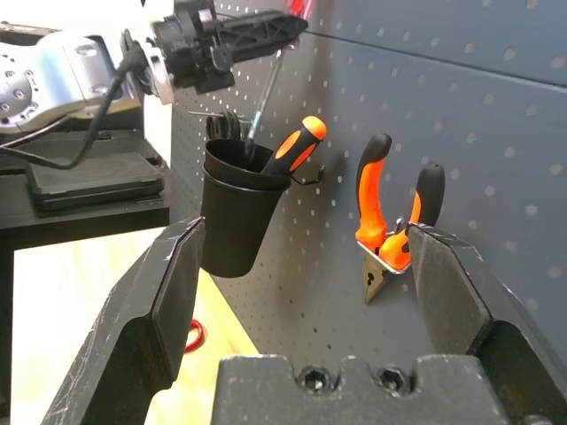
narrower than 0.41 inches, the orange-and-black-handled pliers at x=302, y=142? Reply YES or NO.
NO.
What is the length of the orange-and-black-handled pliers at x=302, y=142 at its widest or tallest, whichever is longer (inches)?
2
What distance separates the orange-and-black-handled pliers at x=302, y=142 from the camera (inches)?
11
